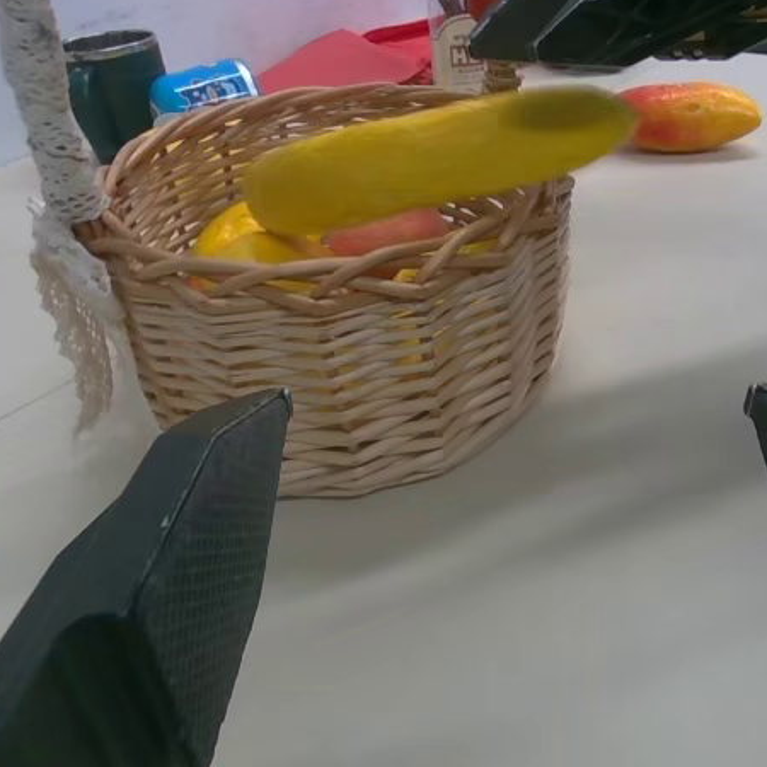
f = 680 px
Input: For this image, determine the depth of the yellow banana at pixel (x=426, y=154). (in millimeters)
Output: 215 mm.
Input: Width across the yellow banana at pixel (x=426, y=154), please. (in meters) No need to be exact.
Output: 0.03 m.
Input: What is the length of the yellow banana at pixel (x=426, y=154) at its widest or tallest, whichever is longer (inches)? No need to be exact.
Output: 5 in.
